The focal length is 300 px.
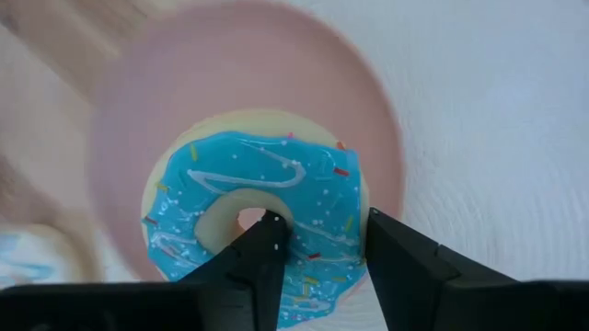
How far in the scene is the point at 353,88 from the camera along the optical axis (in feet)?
0.528

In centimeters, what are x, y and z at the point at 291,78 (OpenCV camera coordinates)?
(-0.2, -5.3, 17.7)

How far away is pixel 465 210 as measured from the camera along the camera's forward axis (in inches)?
6.84

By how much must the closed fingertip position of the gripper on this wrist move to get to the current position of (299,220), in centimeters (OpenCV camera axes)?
(-0.9, -0.2, -1.7)

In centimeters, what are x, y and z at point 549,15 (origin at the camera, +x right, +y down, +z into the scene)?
(13.3, -8.0, 15.4)

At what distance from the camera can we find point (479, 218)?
0.173 metres

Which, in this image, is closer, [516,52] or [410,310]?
[410,310]

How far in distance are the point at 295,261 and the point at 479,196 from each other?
13.0cm

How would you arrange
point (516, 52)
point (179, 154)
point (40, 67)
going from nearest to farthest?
point (179, 154) → point (516, 52) → point (40, 67)

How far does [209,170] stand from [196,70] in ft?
0.387

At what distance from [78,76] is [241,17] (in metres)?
0.137

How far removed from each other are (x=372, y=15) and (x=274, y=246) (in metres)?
0.150

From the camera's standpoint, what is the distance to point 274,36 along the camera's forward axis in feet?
0.550

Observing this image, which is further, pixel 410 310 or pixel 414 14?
pixel 414 14

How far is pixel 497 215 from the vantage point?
6.73 inches

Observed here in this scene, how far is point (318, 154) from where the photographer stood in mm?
86

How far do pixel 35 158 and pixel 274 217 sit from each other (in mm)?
239

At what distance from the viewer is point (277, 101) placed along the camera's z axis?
0.183m

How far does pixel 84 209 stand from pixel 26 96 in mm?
96

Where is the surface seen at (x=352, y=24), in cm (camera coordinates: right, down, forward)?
(3.4, -8.3, 17.3)

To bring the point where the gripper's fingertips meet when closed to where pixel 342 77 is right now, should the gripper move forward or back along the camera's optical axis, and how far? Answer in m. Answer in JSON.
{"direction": "forward", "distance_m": 0.053}

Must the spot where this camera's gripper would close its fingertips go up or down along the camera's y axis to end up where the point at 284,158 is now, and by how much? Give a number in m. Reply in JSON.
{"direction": "up", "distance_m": 0.021}

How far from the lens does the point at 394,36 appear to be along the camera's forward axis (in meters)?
0.170

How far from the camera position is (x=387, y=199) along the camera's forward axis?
168 mm

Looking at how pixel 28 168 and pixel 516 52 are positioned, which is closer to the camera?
pixel 516 52

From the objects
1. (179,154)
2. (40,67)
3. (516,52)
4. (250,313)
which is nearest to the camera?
(250,313)

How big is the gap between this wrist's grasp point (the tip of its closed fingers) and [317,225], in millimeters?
17
